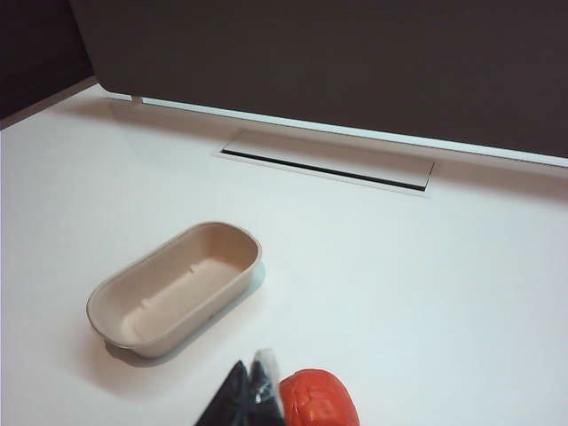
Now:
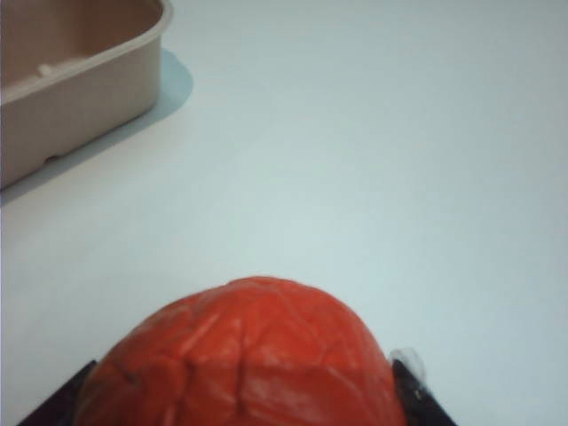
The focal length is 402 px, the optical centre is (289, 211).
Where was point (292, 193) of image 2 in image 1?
[319, 328]
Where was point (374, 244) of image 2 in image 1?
[357, 352]
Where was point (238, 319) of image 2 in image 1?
[311, 380]
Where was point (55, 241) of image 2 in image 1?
[221, 357]
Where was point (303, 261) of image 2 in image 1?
[327, 361]
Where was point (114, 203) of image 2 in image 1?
[242, 338]
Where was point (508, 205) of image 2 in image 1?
[415, 330]
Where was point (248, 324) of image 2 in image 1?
[314, 381]
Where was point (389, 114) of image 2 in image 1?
[362, 283]
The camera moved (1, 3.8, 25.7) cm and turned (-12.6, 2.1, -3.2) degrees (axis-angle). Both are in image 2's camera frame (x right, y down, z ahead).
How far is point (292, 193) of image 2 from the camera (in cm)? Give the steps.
In image 1: (319, 328)
Lens distortion: small
With the camera's turn undone = (319, 328) rotated by (12.6, -2.1, 3.2) degrees = (299, 237)
Disparity in y = 237 - 193 = 44 px
Pixels from centre = 237 - 211 = 26 px
Depth = (focal length * move down - pixels from centre * move ahead) / disparity = (402 * 3.8 - 26 * 25.7) / 44 = (1527.6 - 668.2) / 44 = 859.4 / 44 = 19.5 cm
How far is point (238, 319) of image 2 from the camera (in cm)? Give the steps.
In image 1: (311, 380)
Lens distortion: small
With the camera's turn undone = (311, 380) rotated by (12.6, -2.1, 3.2) degrees = (289, 284)
Disparity in x = 289 - 238 = 51 px
Pixels from centre = 289 - 289 = 0 px
Depth = (focal length * move right - pixels from centre * move ahead) / disparity = (402 * 1 - 0 * 25.7) / 51 = (402 - 0) / 51 = 402 / 51 = 7.9 cm
